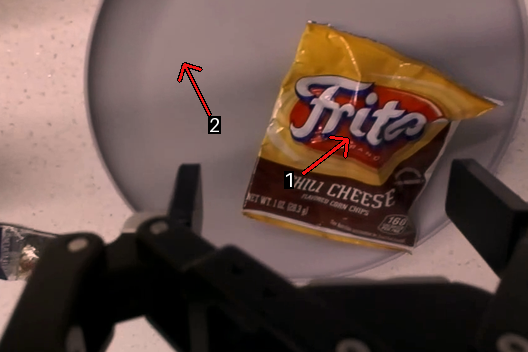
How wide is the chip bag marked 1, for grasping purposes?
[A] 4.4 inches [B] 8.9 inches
A
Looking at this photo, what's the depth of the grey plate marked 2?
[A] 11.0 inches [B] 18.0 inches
A
